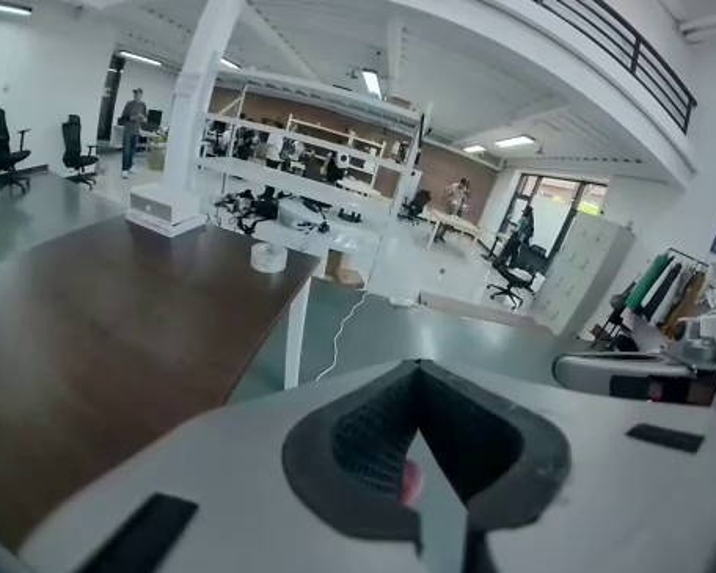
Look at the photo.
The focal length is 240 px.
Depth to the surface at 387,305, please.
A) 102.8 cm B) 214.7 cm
B
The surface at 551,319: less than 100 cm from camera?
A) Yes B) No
B
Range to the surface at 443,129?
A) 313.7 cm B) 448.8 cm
B
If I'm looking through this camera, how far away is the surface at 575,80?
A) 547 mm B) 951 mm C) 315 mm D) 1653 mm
B
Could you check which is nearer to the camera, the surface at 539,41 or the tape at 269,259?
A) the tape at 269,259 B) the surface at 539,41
A
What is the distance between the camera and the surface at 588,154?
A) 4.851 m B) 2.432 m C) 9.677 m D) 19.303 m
B
